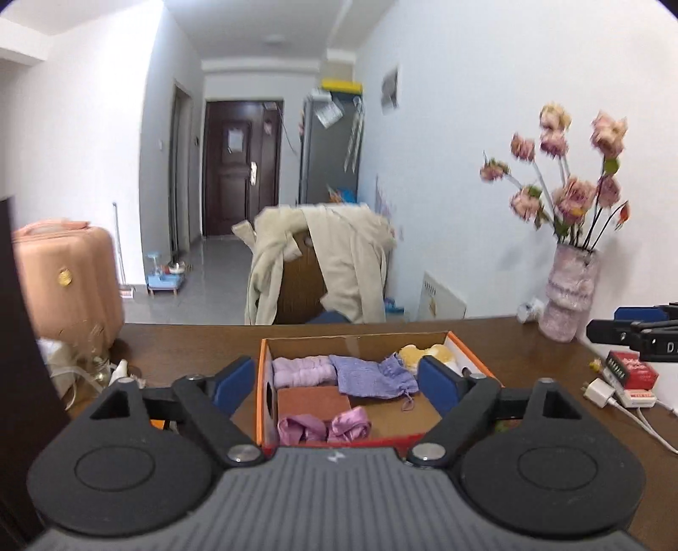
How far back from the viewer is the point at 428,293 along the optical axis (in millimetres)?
1583

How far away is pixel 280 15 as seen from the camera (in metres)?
2.245

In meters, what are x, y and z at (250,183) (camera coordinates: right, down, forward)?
(-1.280, -1.451, 4.367)

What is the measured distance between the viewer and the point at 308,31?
262.5cm

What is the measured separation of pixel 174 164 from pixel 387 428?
377.8 cm

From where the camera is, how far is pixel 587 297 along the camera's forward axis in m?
0.591

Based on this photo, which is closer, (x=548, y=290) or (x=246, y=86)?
(x=548, y=290)

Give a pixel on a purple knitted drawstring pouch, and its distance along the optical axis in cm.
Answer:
[373,375], 46.0 cm

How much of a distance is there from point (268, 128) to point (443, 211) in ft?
11.854

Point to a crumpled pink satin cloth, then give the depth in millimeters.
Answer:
[324, 428], 352 millimeters

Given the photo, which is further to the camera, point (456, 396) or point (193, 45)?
point (193, 45)

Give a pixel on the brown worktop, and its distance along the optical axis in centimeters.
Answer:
(191, 339), 58.0 centimeters

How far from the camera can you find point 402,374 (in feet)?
1.576

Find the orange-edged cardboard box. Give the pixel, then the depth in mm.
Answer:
(356,339), 515 mm

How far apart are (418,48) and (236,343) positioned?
6.282 ft

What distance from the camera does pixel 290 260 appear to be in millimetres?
1138

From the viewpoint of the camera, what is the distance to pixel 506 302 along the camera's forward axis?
1.003 m

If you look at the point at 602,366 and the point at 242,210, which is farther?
the point at 242,210

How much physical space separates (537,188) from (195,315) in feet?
7.468

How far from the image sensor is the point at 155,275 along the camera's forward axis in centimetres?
252.4

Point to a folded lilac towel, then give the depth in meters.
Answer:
(301,370), 0.464 meters

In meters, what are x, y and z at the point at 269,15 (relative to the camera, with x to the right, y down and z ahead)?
(-0.677, -2.632, 2.233)
